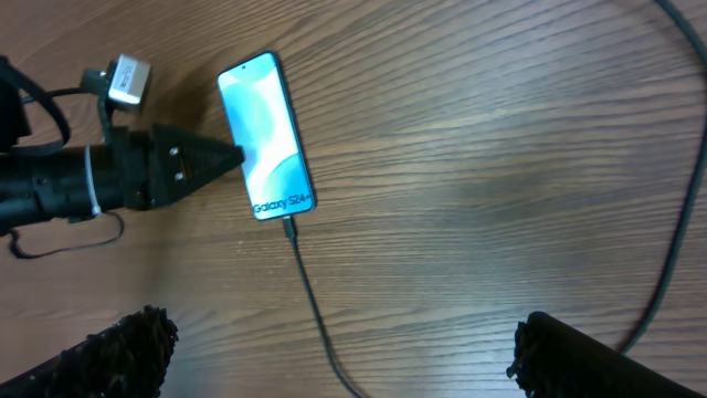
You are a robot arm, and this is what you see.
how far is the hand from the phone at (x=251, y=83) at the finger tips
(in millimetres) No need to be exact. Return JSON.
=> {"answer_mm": 310}
